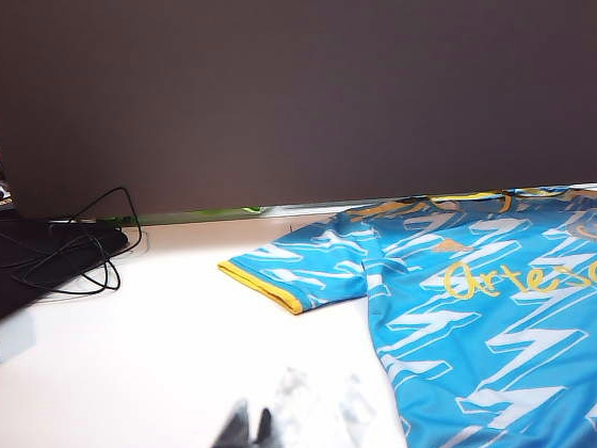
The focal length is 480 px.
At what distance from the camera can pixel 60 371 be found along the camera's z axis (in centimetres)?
43.8

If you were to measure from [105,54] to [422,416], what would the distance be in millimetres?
615

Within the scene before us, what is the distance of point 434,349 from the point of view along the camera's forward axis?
421 mm

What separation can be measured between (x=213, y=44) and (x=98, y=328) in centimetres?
40.7

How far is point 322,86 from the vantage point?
70.5 centimetres

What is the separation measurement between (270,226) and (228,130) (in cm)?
15.8

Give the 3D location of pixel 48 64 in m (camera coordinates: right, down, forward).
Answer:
(-0.348, -0.222, 0.683)

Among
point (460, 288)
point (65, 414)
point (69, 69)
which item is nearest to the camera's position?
point (65, 414)

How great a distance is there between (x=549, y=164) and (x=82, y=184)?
73.2cm

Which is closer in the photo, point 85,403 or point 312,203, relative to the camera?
point 85,403

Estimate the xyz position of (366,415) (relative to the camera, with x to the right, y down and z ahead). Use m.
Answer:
(0.050, 0.142, 0.358)

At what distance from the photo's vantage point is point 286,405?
1.230ft

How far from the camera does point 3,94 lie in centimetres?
69.9

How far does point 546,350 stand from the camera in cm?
40.9

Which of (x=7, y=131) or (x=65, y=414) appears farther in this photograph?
(x=7, y=131)

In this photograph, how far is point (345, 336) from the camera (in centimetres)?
45.7

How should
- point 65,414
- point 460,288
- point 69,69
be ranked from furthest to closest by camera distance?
1. point 69,69
2. point 460,288
3. point 65,414

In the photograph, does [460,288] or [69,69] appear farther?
[69,69]

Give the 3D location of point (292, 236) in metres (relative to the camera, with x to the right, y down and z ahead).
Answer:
(-0.008, 0.018, 0.697)

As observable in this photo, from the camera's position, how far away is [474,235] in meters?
0.661

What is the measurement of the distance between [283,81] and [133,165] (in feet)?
0.862

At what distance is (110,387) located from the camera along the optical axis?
41.1 centimetres

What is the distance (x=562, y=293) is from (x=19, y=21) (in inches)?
29.40
